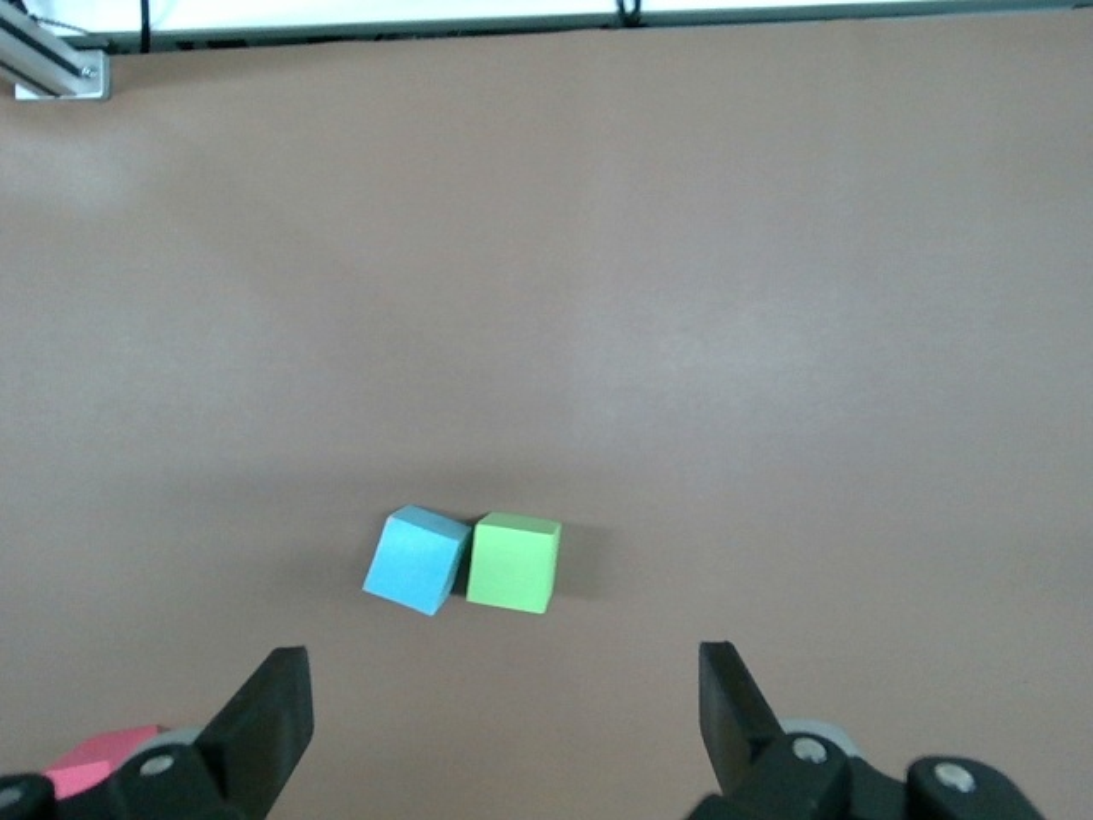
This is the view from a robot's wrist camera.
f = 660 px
Question: How far is the green block at (514,554) located from the light blue cube at (415,564) (mm)? Just the number.
Answer: 77

Question: Do you know how wide the light blue cube is (mm)? Just the number.
Answer: 63

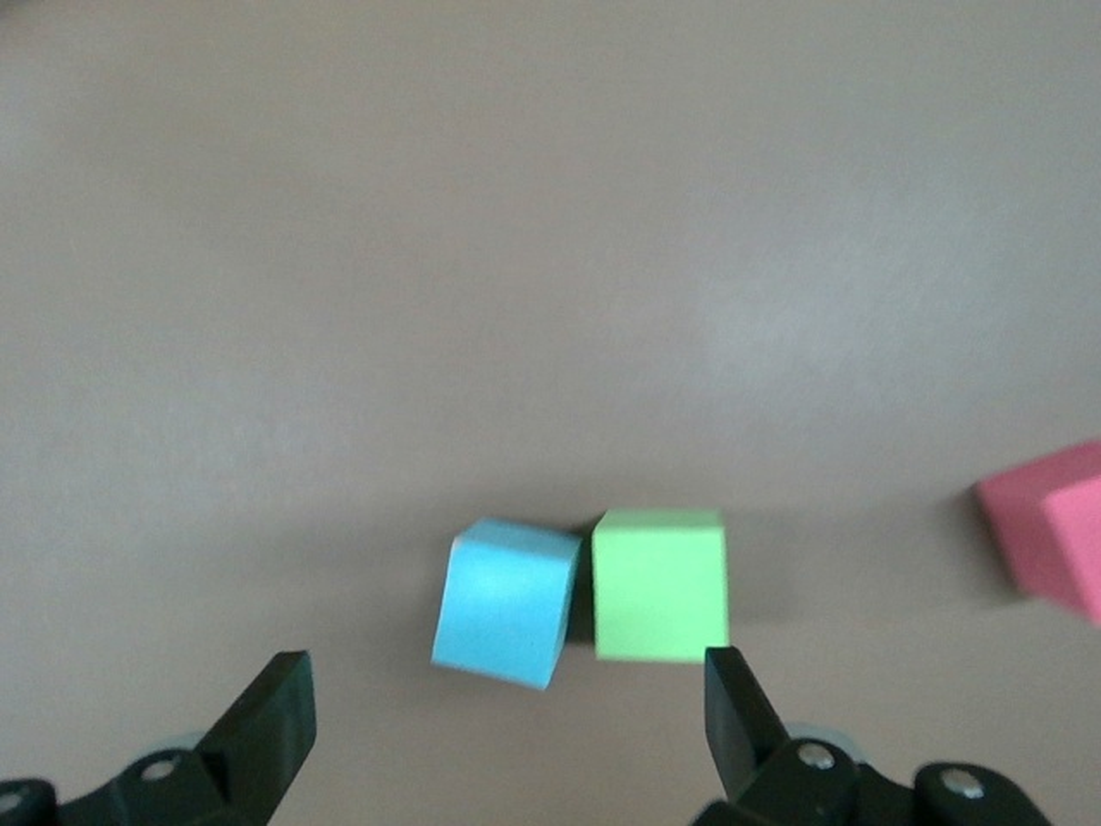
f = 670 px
Question: How far is the light blue cube at (510,572) located from the green block at (659,560) (mm)? Just the number.
Answer: 71

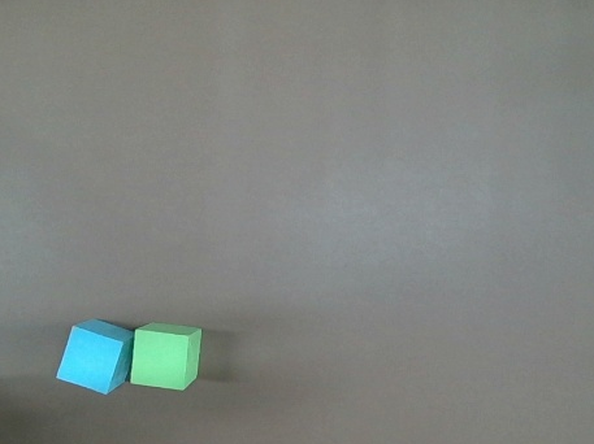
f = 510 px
Question: How far is the green block at (167,348) located from the light blue cube at (98,351) (mm)? Just the number.
Answer: 76

